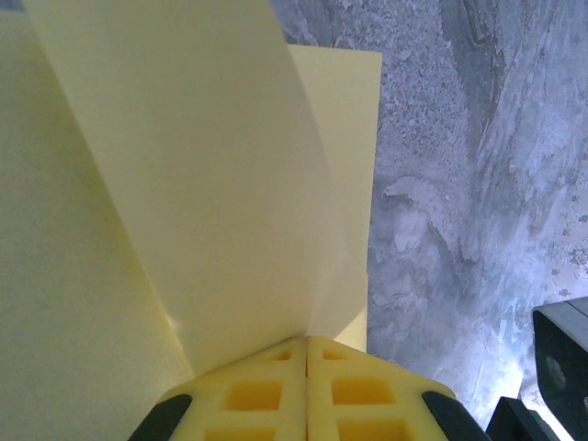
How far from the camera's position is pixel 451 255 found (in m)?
0.169

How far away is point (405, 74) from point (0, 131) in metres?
0.097

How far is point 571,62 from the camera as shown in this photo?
273mm

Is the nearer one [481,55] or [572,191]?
[481,55]

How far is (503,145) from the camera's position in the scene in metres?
0.191

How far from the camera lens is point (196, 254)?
6.6 cm

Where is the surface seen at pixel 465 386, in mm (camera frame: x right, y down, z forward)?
(117, 116, 250)

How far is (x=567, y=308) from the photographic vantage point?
0.116 meters

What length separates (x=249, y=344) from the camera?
80 mm

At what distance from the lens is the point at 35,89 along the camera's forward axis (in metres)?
0.044

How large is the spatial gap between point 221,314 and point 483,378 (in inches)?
11.63

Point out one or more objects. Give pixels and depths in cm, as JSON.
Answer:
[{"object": "yellow paper", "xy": [211, 230], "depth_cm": 6.7}, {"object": "grey table", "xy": [459, 183], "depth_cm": 15.6}]

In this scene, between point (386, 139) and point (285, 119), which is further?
point (386, 139)

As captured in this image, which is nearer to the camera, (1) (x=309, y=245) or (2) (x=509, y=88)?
(1) (x=309, y=245)

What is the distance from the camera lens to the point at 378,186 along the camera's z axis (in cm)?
10.7

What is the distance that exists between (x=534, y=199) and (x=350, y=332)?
0.247m

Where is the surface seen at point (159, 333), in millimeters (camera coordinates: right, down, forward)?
(-25, 20, 64)
